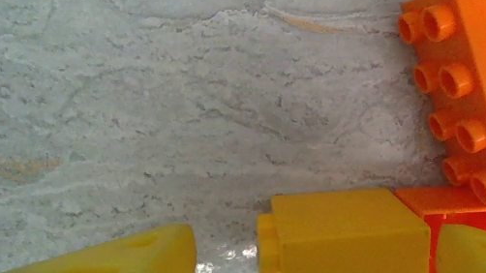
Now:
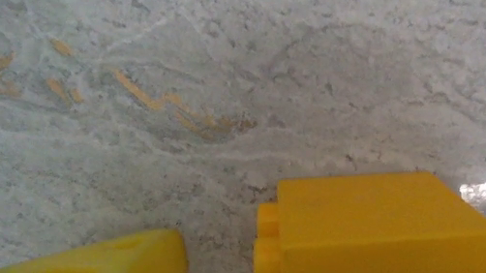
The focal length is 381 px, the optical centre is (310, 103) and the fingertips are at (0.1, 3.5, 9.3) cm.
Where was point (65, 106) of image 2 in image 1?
out of view
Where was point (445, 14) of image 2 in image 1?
[200, 46]
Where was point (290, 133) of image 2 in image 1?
[92, 163]
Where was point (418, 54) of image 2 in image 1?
[185, 82]
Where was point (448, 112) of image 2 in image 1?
[224, 123]
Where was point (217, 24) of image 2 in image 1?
[6, 88]
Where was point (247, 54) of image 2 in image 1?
[39, 107]
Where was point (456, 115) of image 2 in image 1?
[231, 124]
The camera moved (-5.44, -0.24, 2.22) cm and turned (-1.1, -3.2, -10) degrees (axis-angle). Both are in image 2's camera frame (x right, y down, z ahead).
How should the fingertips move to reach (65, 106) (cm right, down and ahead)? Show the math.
Match in image 1: out of view, so can't triangulate
Depth ≈ 8.5 cm
Right of the camera = (x - centre x) × depth / focal length = (65 - 310) × 8.5 / 381 = -5.5 cm
Down from the camera = (y - centre y) × depth / focal length = (106 - 103) × 8.5 / 381 = 0.1 cm
From the fingertips = (right, down, depth) - fingertips = (-5.5, 0.1, 8.5) - (0.1, 3.5, 9.3) = (-5.6, -3.4, -0.8) cm
Between the fingers? no
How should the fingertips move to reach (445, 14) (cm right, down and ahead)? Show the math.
Match in image 1: (200, 46)
Lens distortion: small
With the camera's turn undone = (200, 46) rotated by (1.1, 3.2, 10) degrees = (234, 23)
Shift in x = 234 - 445 = -211 px
Pixels from centre = 234 - 310 = -76 px
Depth = (focal length × move right - pixels from centre × move ahead) / shift = (381 × (-5.44) - (-76) × 2.22) / (-211) = (-2072.64 - (-168.72)) / (-211) = -1903.92 / (-211) = 9.0 cm
Right of the camera = (x - centre x) × depth / focal length = (445 - 310) × 9.0 / 381 = 3.2 cm
Down from the camera = (y - centre y) × depth / focal length = (14 - 103) × 9.0 / 381 = -2.1 cm
From the fingertips = (right, down, depth) - fingertips = (3.2, -2.1, 9.0) - (0.1, 3.5, 9.3) = (3.1, -5.6, -0.3) cm
Between the fingers? no
